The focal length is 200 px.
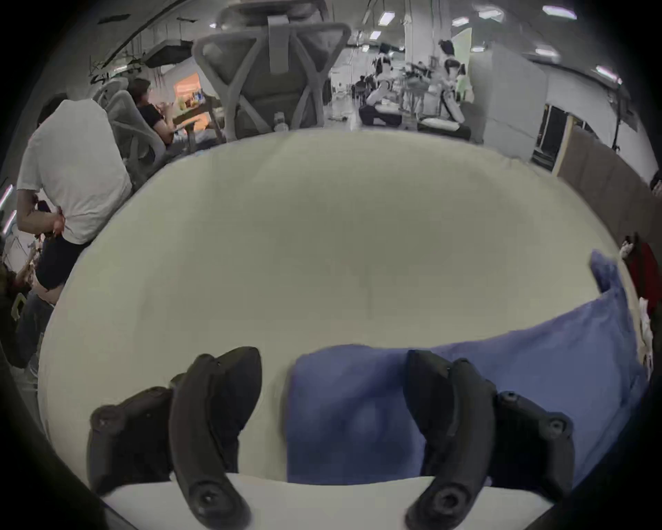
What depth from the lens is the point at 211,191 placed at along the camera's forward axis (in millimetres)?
305

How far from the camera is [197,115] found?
31.03 inches

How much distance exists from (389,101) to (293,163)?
11.218 ft

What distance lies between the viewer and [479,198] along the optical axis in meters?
0.25

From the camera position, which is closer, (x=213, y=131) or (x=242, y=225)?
(x=242, y=225)

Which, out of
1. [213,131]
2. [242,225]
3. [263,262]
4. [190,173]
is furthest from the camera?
[213,131]

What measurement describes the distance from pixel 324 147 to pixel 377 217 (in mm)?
301

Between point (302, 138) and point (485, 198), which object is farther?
point (302, 138)

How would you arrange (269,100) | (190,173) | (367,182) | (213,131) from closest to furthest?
(367,182)
(190,173)
(269,100)
(213,131)

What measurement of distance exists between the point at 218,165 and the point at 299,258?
1.396 ft

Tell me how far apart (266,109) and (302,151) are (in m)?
0.41

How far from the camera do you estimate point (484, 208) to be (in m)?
0.23

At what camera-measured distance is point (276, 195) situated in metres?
0.27

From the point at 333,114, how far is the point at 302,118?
3.60 metres

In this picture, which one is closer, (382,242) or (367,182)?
(382,242)

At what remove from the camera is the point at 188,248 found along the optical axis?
0.682 ft

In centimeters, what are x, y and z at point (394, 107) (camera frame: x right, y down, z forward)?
(101.6, -252.6, 237.2)

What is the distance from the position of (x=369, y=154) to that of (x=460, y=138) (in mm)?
2492

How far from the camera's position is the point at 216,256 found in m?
0.20

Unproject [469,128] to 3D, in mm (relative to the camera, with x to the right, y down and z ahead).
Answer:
(1741, -1731, 1674)

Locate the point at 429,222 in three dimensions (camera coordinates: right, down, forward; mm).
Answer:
(116, -51, 210)

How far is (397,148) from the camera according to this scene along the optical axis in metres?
0.39

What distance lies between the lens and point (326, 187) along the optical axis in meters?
0.27
